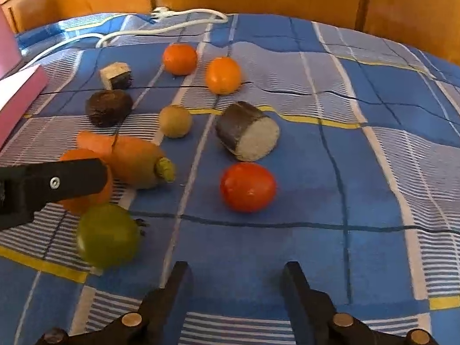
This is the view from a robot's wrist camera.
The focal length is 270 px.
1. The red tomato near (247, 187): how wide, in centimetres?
~3.2 centimetres
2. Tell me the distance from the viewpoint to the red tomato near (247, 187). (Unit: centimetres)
~14.2 centimetres
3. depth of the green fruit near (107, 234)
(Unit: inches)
~4.5 inches
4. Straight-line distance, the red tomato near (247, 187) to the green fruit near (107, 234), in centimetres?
~7.5 centimetres
